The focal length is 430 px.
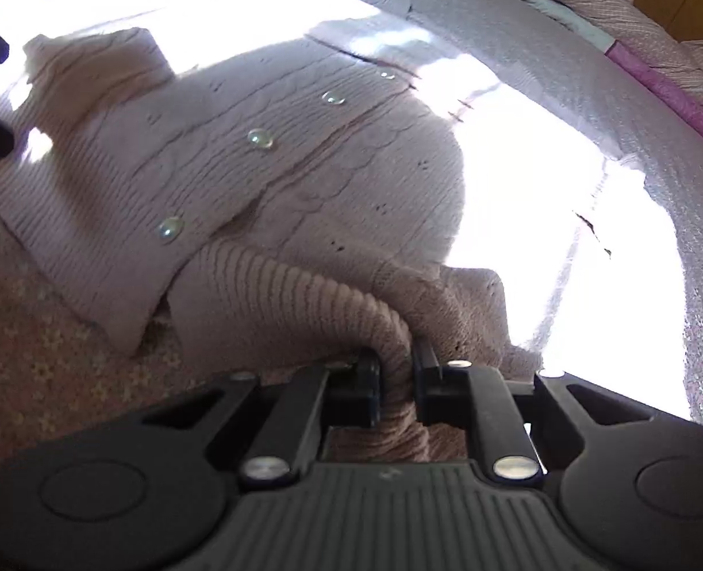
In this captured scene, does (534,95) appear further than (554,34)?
No

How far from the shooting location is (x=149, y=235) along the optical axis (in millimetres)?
146

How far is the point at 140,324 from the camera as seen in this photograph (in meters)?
0.133

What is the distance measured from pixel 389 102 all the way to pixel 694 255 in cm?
33.4

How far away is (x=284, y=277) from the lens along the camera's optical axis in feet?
0.418

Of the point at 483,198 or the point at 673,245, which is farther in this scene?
the point at 673,245

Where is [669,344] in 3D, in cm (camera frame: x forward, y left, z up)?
(23.0, -21.3, -4.6)

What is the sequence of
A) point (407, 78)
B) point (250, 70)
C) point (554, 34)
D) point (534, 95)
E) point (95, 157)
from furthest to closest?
point (554, 34) → point (534, 95) → point (407, 78) → point (250, 70) → point (95, 157)

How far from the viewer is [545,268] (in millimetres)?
233

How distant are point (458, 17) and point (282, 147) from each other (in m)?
0.464

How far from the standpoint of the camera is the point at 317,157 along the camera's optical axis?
21.7 centimetres

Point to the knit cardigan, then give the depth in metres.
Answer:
(283, 158), 0.205 metres

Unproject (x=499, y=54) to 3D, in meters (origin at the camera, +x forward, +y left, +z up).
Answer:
(0.457, -0.181, 0.288)

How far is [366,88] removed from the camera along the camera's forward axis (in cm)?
27.1

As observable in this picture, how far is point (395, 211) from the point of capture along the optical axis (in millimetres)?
216

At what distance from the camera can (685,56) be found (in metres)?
0.791

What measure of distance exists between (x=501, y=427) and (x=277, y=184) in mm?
152

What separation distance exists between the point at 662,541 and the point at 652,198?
0.435 metres
